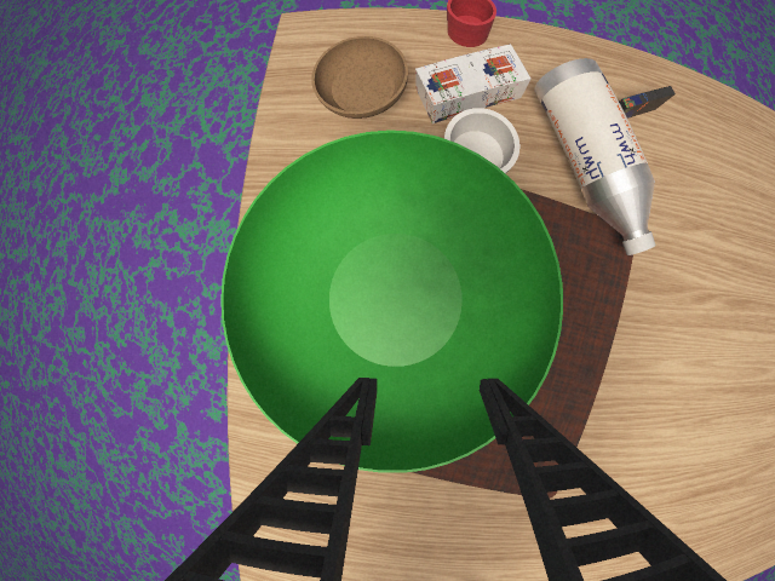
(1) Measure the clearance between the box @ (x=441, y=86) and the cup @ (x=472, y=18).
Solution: 3 centimetres.
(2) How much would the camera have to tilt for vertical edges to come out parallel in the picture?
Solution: 85°.
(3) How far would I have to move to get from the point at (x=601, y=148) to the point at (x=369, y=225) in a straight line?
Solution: 21 centimetres.
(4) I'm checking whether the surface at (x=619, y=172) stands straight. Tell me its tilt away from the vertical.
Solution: 65°.
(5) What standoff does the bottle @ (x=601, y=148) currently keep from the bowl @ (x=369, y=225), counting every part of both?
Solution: 8 centimetres.
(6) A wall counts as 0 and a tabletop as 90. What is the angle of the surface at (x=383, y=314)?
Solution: 90°.
